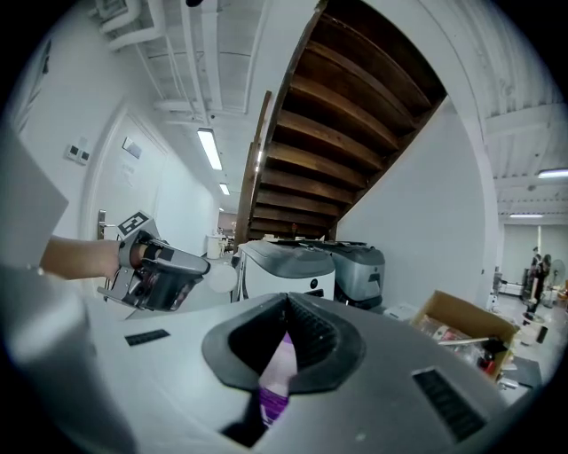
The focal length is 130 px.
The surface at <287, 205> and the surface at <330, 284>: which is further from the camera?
Out of the surface at <287, 205> and the surface at <330, 284>, the one further from the camera is the surface at <287, 205>.
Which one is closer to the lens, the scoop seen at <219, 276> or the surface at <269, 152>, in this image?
When the scoop seen at <219, 276> and the surface at <269, 152> are compared by distance to the camera, the closer is the scoop seen at <219, 276>.
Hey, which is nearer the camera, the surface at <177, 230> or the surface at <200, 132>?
Of the surface at <177, 230> and the surface at <200, 132>, the one in front from the camera's view is the surface at <200, 132>.
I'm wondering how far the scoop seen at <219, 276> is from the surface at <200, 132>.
A straight line from the surface at <200, 132> to the scoop seen at <219, 276> would be 6.3 ft long.
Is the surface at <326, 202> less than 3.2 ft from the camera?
No.
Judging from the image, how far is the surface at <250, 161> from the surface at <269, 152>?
Taking depth into account, the surface at <250, 161> and the surface at <269, 152> are 1.9 ft apart.
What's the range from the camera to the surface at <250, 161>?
The surface at <250, 161> lies at roughly 4.9 ft from the camera.
